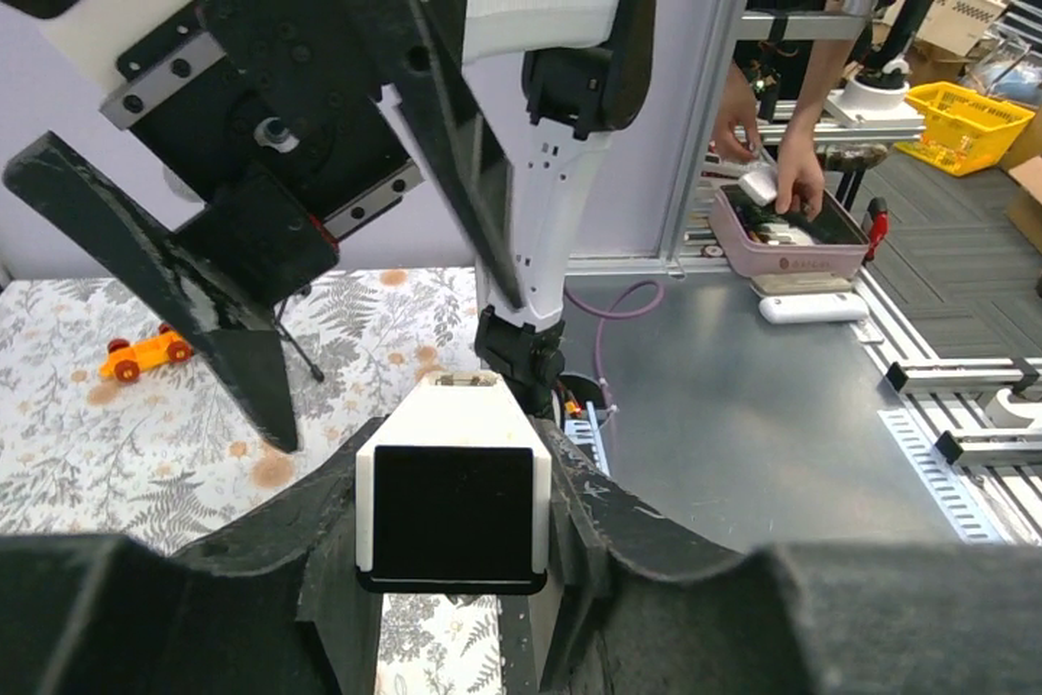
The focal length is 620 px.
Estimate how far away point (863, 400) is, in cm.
75.6
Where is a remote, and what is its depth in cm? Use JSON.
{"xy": [806, 307], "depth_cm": 85.7}
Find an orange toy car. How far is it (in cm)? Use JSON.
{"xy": [132, 358], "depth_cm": 77.7}
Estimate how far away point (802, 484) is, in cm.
66.8
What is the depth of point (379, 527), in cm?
9.3
